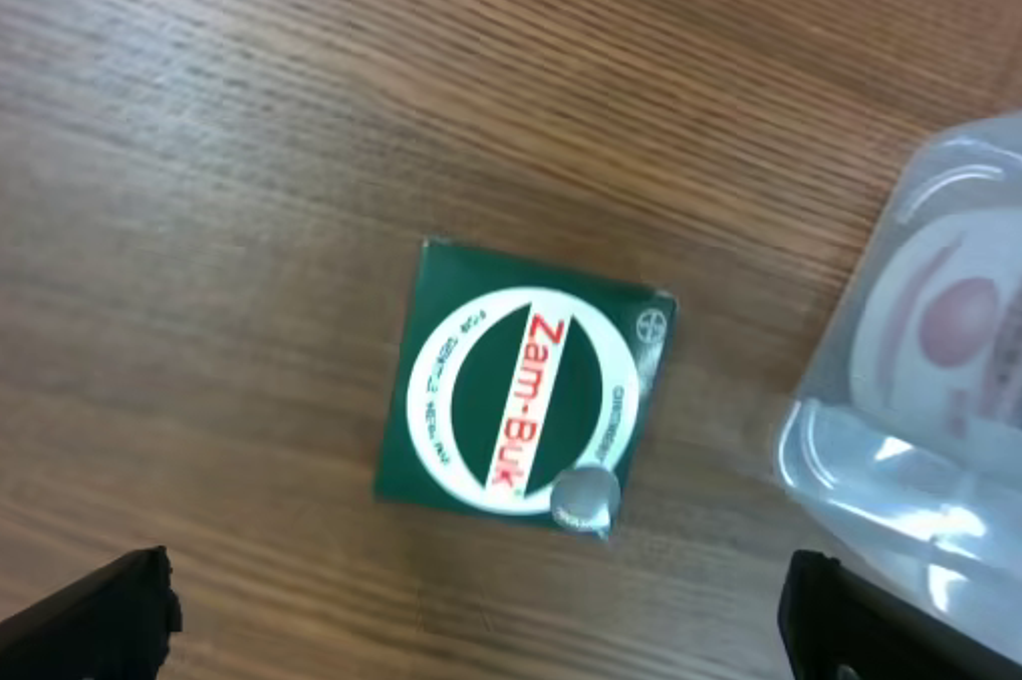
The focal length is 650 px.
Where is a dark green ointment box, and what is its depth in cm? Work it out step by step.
Position in the image: (535, 337)
Endpoints: (497, 514), (552, 268)
Size in the image = √((552 − 497)² + (514 − 268)²) = 252 px
True size ≈ 6.1 cm
Depth = focal length × true size ÷ size in the image = 650 × 6.1 ÷ 252 = 15.7 cm
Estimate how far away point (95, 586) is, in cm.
7.9
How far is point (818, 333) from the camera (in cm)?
18.5
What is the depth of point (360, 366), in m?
0.176
